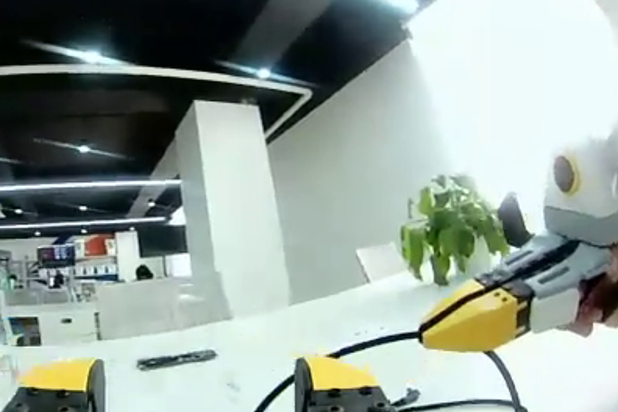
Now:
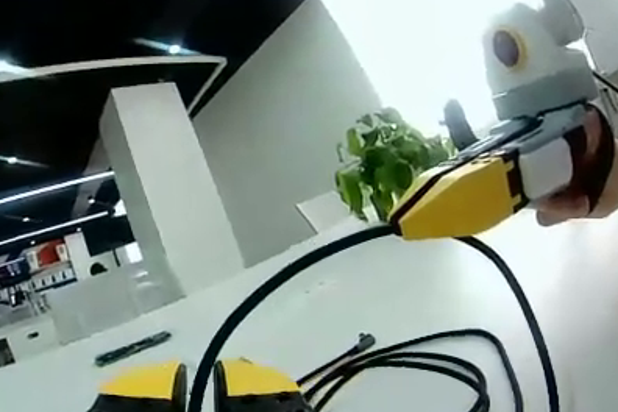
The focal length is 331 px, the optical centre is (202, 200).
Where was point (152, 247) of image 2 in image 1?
[203, 262]
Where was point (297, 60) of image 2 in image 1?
[380, 105]
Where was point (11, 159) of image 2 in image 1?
[82, 148]
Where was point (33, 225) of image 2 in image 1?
[88, 215]
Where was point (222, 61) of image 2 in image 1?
[307, 93]
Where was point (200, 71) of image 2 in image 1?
[284, 99]
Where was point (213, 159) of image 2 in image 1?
[280, 189]
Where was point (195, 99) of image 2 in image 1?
[274, 126]
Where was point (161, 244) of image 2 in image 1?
[213, 261]
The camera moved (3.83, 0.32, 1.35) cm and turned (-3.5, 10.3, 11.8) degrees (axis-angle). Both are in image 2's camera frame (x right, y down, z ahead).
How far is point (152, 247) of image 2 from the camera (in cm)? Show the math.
Match in image 1: (203, 262)
Lens distortion: small
Corrected for the turn = (203, 262) rotated by (3.5, -10.3, -11.8) degrees = (154, 247)
Parallax in x = 154 - 152 = 2 px, too small to triangulate
Depth ≈ 298.7 cm
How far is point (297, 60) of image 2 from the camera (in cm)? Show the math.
Match in image 1: (380, 105)
Lens distortion: too large to triangulate
Depth ≈ 279.5 cm
